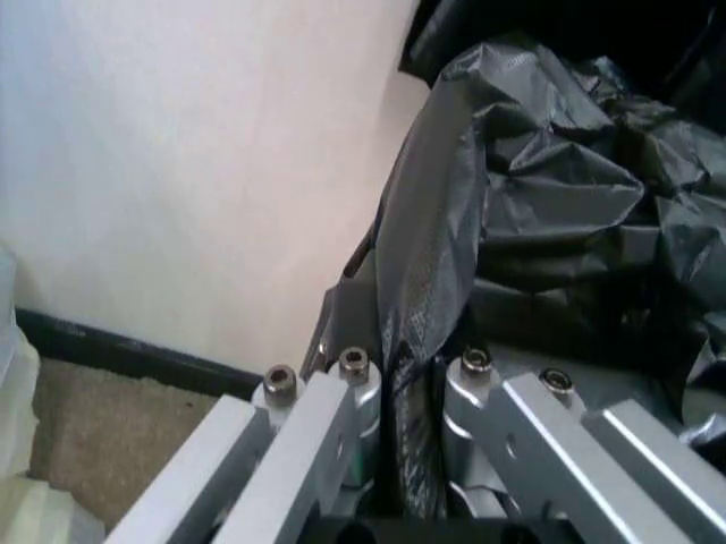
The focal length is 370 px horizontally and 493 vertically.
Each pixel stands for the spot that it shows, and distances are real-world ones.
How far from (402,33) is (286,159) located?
130mm

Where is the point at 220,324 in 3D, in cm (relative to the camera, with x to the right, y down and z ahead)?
(-17.0, 4.4, 44.2)

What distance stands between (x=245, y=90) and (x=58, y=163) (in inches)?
7.28

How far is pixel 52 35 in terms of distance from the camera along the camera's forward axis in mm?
276

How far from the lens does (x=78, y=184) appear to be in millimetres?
339

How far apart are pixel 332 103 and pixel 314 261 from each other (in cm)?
13.5

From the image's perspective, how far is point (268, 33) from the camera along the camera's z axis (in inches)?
11.13

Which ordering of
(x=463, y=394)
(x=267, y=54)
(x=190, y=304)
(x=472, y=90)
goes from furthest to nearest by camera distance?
(x=190, y=304) > (x=267, y=54) > (x=472, y=90) > (x=463, y=394)

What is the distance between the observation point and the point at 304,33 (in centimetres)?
28.4

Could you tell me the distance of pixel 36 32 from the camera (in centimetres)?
27.5

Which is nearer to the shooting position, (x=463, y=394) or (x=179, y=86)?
(x=463, y=394)

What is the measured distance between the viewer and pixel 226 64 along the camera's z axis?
293mm

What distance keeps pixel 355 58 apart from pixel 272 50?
6.6cm

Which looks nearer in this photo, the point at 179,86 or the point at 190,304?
the point at 179,86

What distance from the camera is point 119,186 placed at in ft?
1.127

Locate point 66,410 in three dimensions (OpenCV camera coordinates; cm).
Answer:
(-34.7, 11.8, 42.6)

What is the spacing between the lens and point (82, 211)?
1.163ft
